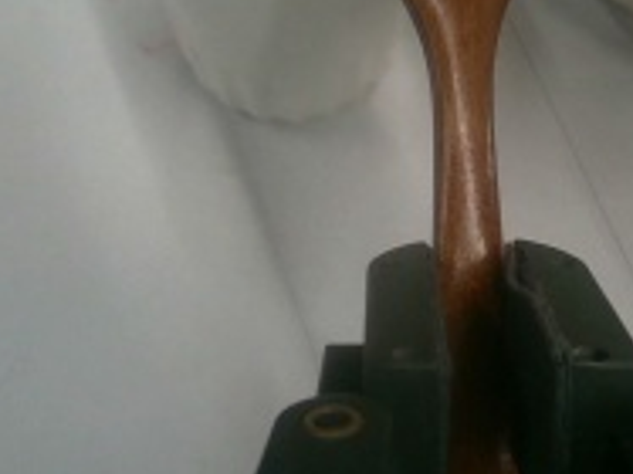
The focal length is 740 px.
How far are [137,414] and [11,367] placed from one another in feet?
0.11

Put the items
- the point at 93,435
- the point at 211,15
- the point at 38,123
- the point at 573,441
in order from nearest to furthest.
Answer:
the point at 573,441 < the point at 211,15 < the point at 93,435 < the point at 38,123

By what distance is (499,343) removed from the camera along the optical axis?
93 millimetres

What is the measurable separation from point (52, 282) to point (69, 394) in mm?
30

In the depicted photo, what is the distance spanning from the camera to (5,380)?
0.20 metres

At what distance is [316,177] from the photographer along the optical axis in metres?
0.21

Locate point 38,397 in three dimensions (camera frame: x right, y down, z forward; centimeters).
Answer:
(-7.0, 4.1, 19.6)

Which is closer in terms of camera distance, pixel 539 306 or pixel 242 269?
pixel 539 306

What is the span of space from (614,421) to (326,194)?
0.476 feet

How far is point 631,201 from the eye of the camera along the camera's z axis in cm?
20.5

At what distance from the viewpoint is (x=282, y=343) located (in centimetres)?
19.7

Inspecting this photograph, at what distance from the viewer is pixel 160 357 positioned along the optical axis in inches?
7.78

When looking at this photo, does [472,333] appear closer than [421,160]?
Yes

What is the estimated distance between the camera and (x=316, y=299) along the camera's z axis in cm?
20.0

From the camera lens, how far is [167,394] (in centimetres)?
19.5

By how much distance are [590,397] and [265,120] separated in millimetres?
160

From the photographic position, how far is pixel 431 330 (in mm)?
79

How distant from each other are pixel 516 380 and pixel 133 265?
0.459 ft

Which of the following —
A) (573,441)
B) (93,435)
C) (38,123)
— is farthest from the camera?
(38,123)

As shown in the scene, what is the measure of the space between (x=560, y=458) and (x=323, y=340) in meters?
0.13

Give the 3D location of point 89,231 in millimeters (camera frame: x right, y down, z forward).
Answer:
(-61, -1, 209)

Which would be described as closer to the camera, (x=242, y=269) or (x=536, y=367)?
(x=536, y=367)

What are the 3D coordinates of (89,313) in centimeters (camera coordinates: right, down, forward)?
(-5.9, 2.0, 20.2)
